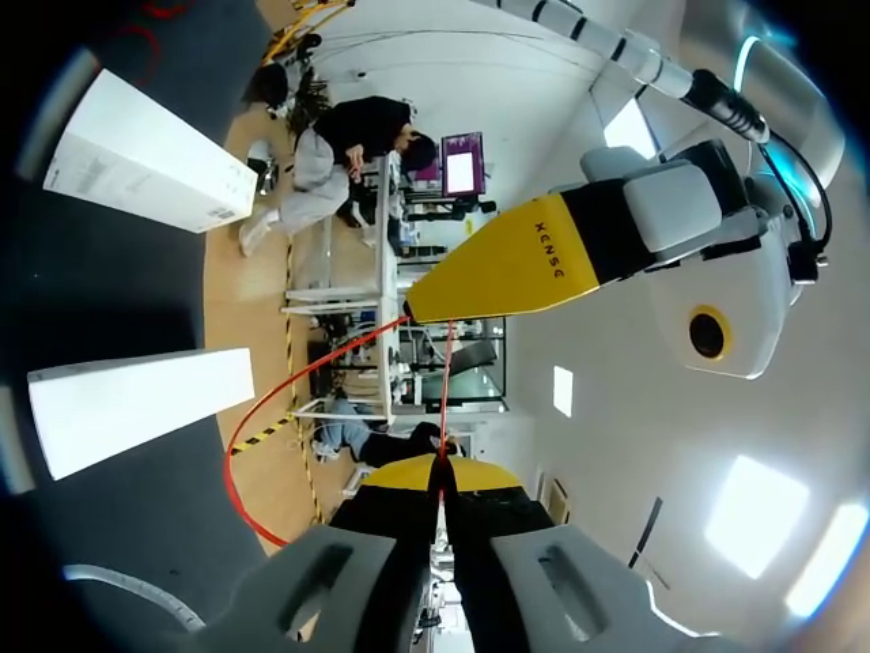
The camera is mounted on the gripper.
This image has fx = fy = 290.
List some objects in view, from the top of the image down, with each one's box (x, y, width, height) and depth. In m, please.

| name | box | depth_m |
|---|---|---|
| computer monitor | [440, 132, 45, 65] | 2.080 |
| white desk | [281, 155, 119, 268] | 1.715 |
| computer monitor | [450, 340, 48, 37] | 2.094 |

